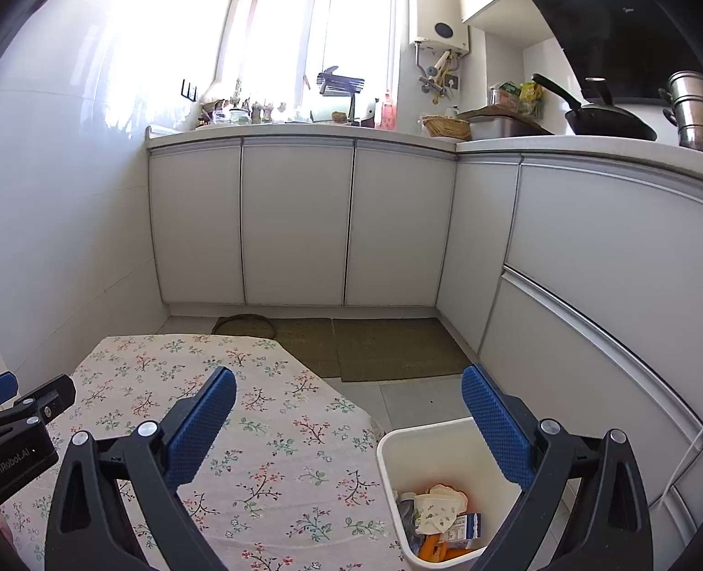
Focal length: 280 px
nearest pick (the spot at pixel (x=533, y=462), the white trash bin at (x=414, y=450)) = spot at pixel (x=533, y=462)
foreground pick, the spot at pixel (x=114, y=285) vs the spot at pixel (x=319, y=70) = spot at pixel (x=114, y=285)
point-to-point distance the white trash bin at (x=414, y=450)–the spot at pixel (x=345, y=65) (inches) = 72
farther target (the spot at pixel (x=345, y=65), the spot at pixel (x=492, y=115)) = spot at pixel (x=345, y=65)
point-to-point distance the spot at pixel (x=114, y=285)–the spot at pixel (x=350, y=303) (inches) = 36
